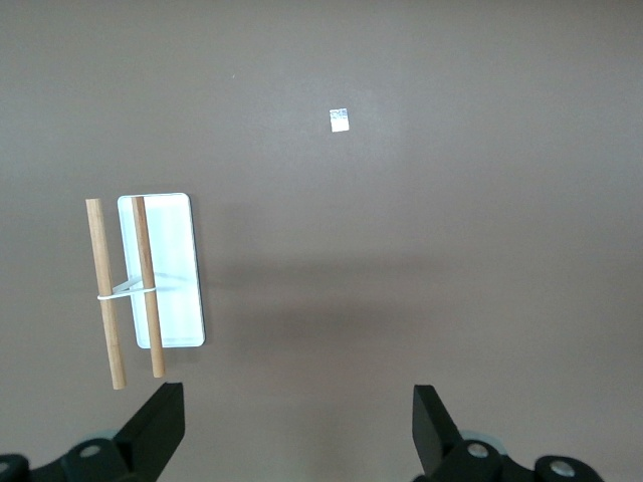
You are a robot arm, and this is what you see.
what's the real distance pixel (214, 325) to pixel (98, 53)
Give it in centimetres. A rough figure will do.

43

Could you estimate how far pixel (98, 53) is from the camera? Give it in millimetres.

543

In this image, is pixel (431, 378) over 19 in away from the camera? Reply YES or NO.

YES

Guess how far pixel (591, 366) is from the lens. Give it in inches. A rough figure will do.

24

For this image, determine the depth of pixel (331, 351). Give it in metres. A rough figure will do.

0.61

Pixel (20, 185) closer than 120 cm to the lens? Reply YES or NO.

YES

